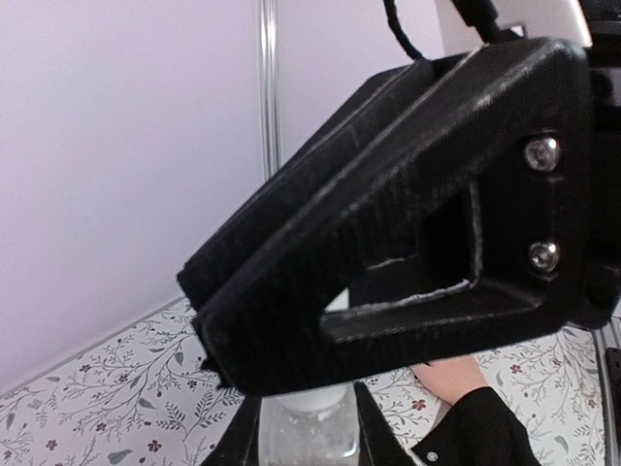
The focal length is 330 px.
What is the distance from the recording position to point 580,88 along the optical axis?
1.68 inches

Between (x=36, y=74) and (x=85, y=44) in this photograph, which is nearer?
(x=36, y=74)

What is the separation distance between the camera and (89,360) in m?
0.409

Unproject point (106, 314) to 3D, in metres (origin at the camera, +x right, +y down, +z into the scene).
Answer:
(-0.347, 0.147, 0.487)

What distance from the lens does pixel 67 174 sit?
40.0cm

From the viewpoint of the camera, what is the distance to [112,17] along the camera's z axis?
39.0 cm

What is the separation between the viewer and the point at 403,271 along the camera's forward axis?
84 millimetres

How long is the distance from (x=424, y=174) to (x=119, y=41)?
0.570 m

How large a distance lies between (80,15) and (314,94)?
483 millimetres

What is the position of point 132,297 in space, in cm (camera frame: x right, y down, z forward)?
(-31.3, 12.3, 52.9)

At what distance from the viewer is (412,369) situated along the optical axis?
39.8 cm

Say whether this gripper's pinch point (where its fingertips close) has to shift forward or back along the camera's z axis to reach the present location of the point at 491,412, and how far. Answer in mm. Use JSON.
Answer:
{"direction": "forward", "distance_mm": 179}

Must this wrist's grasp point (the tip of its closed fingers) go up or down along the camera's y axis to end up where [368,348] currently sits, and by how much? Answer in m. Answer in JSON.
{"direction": "up", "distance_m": 0.032}

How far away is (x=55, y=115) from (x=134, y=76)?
0.148 m

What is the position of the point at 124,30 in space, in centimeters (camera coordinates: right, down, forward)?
(-29.7, -32.1, 41.5)

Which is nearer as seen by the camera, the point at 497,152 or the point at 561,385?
the point at 497,152

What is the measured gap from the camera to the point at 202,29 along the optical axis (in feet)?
1.765

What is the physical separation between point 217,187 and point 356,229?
651 mm

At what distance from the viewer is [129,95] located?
45.8 cm

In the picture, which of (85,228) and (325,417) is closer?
(325,417)

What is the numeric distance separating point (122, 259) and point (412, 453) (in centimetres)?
51.7

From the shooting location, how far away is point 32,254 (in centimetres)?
36.9

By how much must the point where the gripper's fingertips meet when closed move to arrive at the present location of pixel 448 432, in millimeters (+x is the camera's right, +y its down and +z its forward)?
(153, 169, 196)

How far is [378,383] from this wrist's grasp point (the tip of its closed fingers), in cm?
34.2

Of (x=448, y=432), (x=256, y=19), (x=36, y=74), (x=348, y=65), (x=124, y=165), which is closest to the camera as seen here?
(x=448, y=432)

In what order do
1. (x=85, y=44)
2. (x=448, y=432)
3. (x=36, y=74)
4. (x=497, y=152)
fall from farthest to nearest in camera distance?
(x=85, y=44)
(x=36, y=74)
(x=448, y=432)
(x=497, y=152)

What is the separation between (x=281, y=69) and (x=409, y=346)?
74.5 cm
